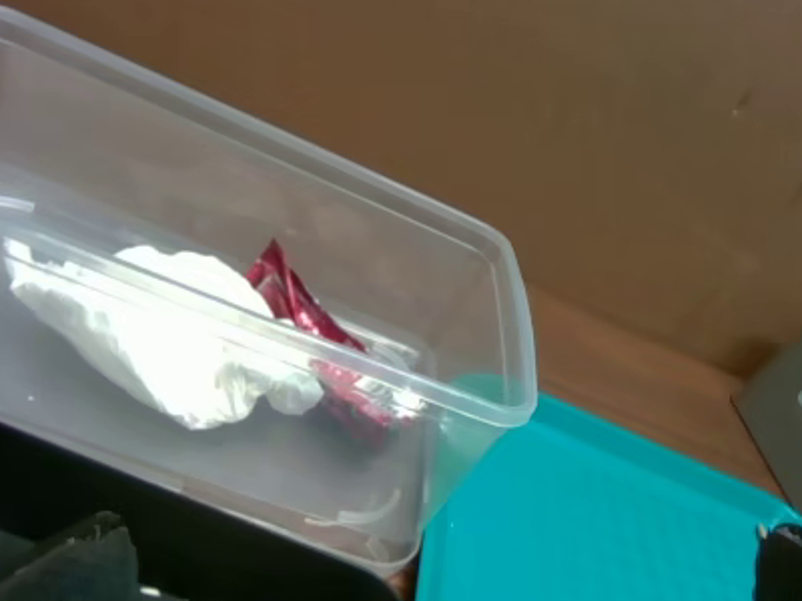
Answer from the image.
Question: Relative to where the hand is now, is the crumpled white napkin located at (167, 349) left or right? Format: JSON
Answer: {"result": "left"}

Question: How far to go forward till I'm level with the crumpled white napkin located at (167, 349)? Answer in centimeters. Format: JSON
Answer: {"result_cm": 17.9}

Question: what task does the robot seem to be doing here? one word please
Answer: tidying

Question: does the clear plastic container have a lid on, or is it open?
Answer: it's open, with no lid on.

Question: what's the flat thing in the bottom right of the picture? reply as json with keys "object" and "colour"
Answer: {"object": "tray", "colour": "turquoise"}

